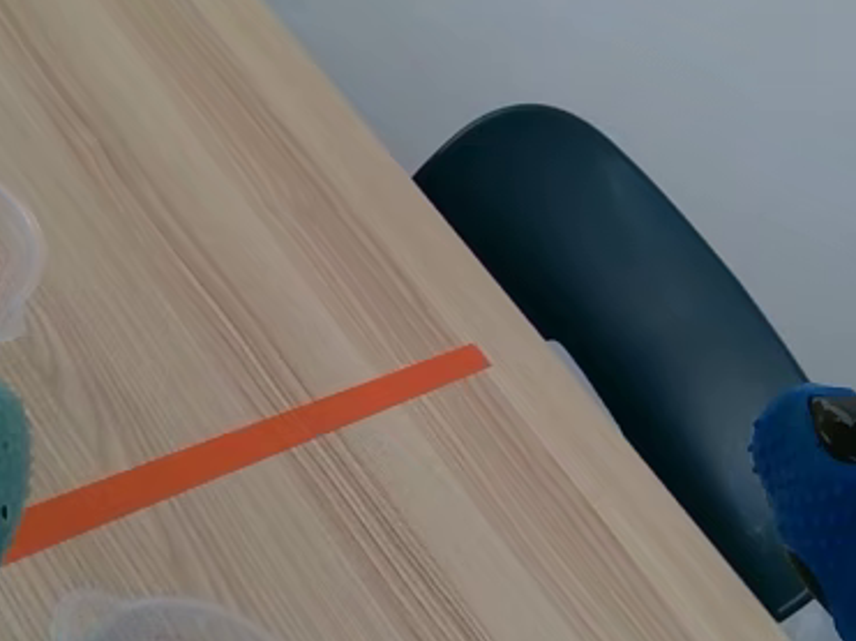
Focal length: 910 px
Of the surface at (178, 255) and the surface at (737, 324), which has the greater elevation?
The surface at (737, 324) is higher.
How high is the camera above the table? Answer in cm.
It's 36.1 cm up.
